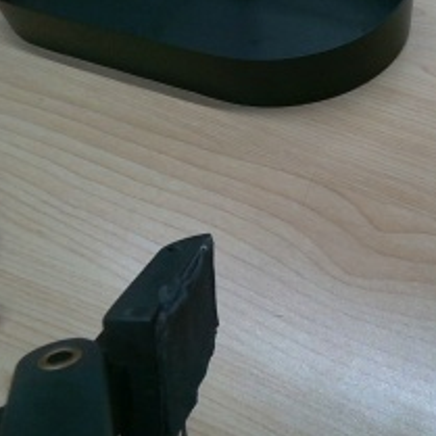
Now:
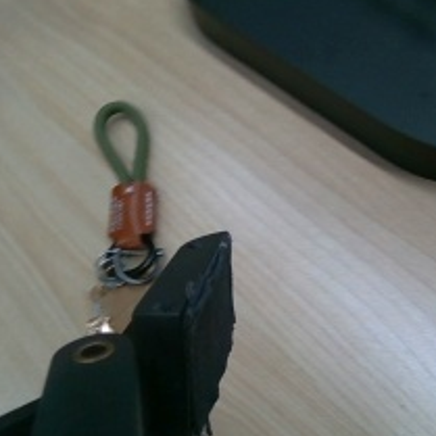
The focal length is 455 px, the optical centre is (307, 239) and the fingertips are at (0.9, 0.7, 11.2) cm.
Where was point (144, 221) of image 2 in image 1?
out of view
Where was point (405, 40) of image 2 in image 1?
[230, 4]
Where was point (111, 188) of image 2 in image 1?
out of view
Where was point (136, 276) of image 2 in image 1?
out of view
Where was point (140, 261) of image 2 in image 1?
out of view
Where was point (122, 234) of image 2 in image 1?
out of view
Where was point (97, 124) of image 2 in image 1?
out of view
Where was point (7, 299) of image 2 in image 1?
out of view
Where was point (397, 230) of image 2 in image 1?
[245, 156]
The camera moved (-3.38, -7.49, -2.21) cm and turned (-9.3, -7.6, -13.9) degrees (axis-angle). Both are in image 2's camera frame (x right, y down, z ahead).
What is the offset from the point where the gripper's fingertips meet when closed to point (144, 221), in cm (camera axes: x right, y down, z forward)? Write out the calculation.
In image 1: out of view, so can't triangulate
Depth ≈ 24.3 cm
Right of the camera = (x - centre x) * depth / focal length = (144 - 307) * 24.3 / 455 = -8.7 cm
Down from the camera = (y - centre y) * depth / focal length = (221 - 239) * 24.3 / 455 = -1.0 cm
Offset = (right, down, depth) - fingertips = (-8.7, -1.0, 24.3) - (0.9, 0.7, 11.2) = (-9.6, -1.7, 13.1) cm
Between the fingers? no
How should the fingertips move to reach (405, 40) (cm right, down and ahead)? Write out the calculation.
In image 1: (230, 4)
Lens distortion: small
With the camera's turn undone = (230, 4) rotated by (9.3, 7.6, 13.9) degrees = (360, -103)
Parallax in y = -103 - 40 = -143 px
Pixels from centre = -103 - 239 = -342 px
Depth = (focal length * move down - pixels from centre * move ahead) / parallax = (455 * (-7.49) - (-342) * (-2.21)) / (-143) = (-3407.95 - 755.82) / (-143) = -4163.77 / (-143) = 29.1 cm
Right of the camera = (x - centre x) * depth / focal length = (405 - 307) * 29.1 / 455 = 6.3 cm
Down from the camera = (y - centre y) * depth / focal length = (40 - 239) * 29.1 / 455 = -12.7 cm
Offset = (right, down, depth) - fingertips = (6.3, -12.7, 29.1) - (0.9, 0.7, 11.2) = (5.4, -13.4, 17.9) cm
Between the fingers? no
